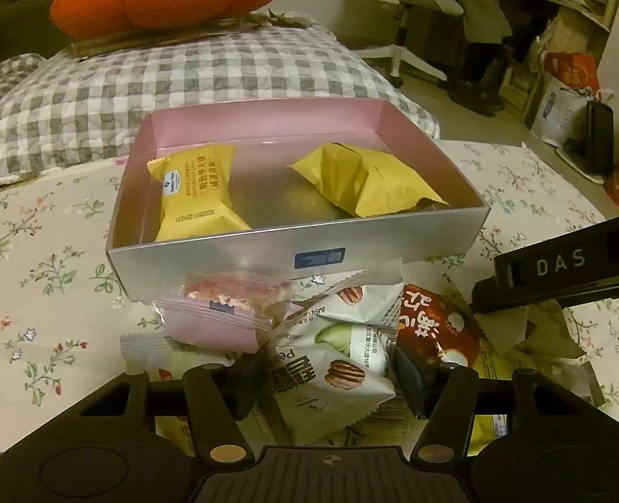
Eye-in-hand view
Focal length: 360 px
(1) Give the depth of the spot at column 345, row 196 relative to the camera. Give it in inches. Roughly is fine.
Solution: roughly 10 inches
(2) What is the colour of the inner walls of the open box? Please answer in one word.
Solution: Pink
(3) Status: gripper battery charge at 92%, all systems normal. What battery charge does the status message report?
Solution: The reported battery charge is 92%.
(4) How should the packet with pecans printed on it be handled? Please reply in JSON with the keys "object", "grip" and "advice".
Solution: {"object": "packet with pecans printed on it", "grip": "gentle", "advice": "Close the fingers softly around the packet so that the contents are not crushed and the wrapper does not burst."}
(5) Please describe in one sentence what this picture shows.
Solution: A black gripper is positioned at a pile of wrapped snacks on a floral cloth, in front of an open box that holds two yellow packets.
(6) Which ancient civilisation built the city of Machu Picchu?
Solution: Machu Picchu was built by the Inca civilisation.
